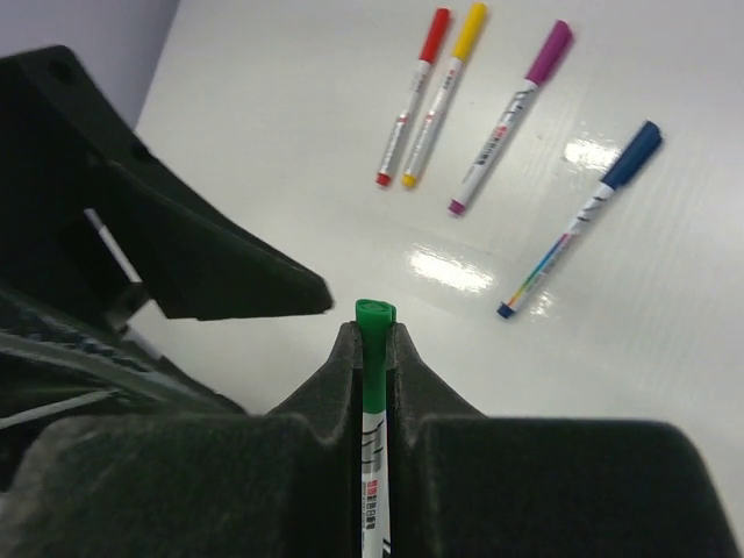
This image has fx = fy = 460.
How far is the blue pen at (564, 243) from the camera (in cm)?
26.2
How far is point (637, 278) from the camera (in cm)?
25.9
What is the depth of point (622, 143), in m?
0.27
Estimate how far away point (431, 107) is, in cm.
34.0
